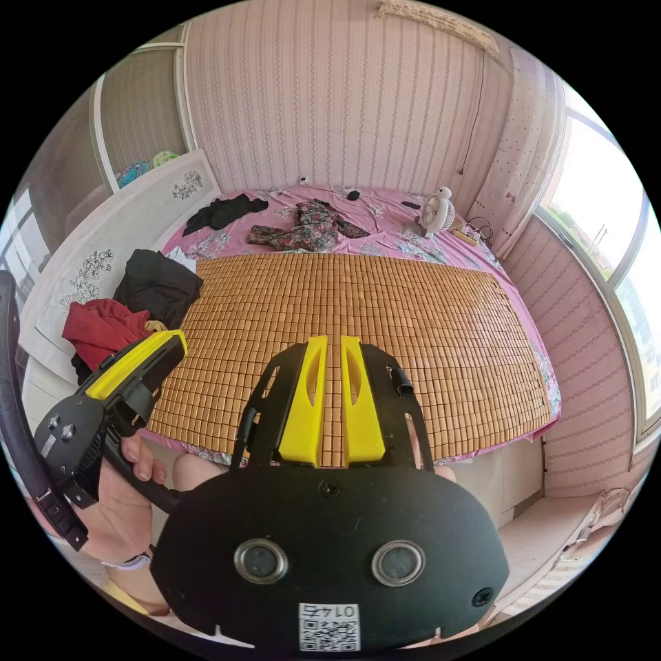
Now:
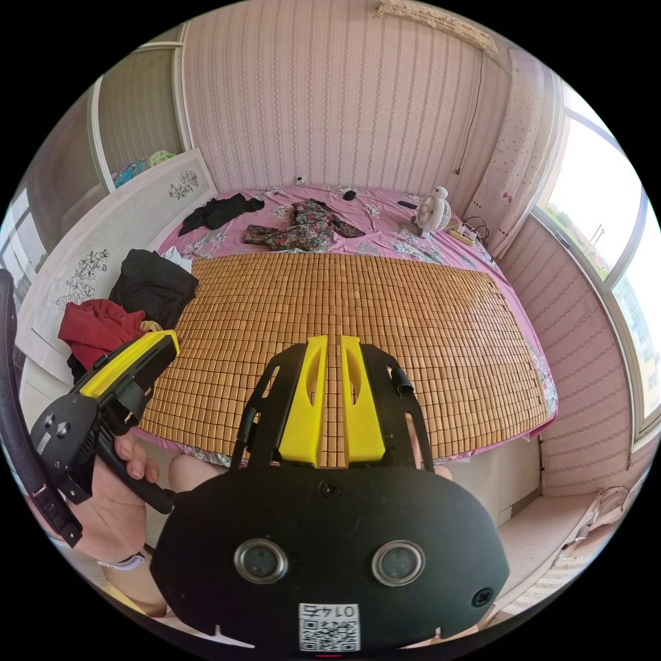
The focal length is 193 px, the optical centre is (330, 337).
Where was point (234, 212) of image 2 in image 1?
[238, 212]
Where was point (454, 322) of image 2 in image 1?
[458, 322]
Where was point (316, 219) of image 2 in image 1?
[320, 220]
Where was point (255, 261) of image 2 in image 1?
[260, 261]
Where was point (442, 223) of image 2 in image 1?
[446, 223]
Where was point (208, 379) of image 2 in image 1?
[213, 378]
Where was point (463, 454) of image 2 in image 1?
[466, 455]
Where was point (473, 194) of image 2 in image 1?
[476, 194]
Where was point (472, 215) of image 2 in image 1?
[476, 215]
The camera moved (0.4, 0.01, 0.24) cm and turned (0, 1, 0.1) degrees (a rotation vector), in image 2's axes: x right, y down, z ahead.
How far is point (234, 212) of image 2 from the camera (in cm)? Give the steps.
Match in image 1: (238, 212)
Lens distortion: too large to triangulate
Depth: about 107.6 cm
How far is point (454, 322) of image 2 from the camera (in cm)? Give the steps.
Match in image 1: (458, 322)
Lens distortion: too large to triangulate
Depth: about 65.3 cm
